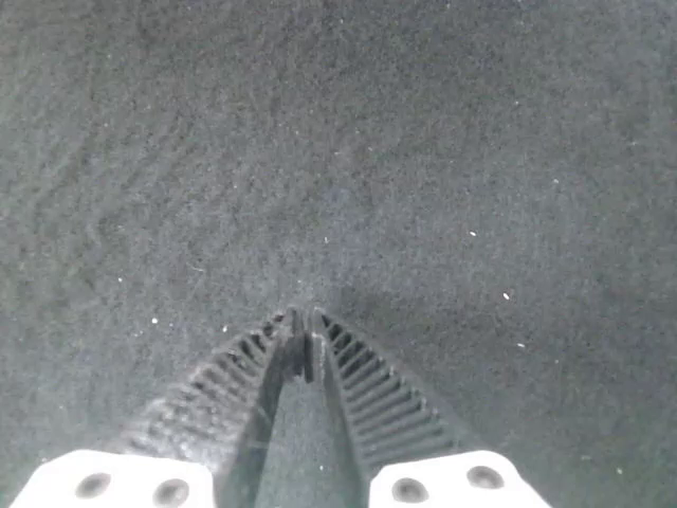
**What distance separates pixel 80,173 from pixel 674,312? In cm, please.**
17.9

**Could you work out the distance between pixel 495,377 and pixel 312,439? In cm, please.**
5.4

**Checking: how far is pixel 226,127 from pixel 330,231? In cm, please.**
4.5

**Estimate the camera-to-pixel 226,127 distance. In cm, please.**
14.8

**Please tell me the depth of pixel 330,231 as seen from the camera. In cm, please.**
14.3

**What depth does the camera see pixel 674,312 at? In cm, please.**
13.3

